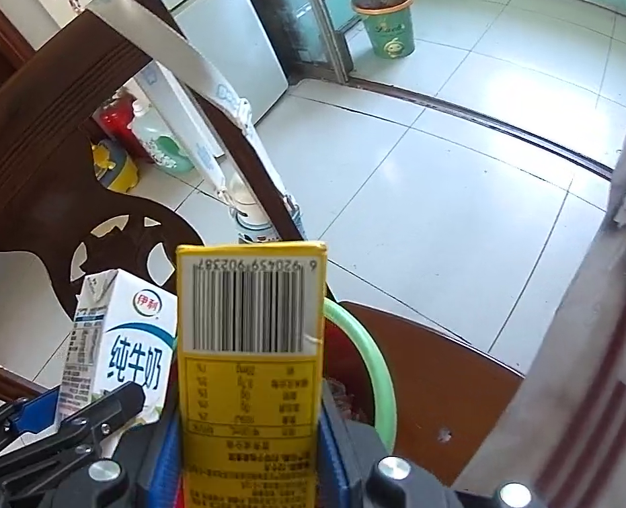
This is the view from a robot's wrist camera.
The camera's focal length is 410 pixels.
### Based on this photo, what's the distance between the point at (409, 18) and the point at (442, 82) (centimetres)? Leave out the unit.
33.0

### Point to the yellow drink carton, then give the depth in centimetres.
(249, 437), 9.5 cm

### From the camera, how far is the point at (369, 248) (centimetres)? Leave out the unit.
117.7

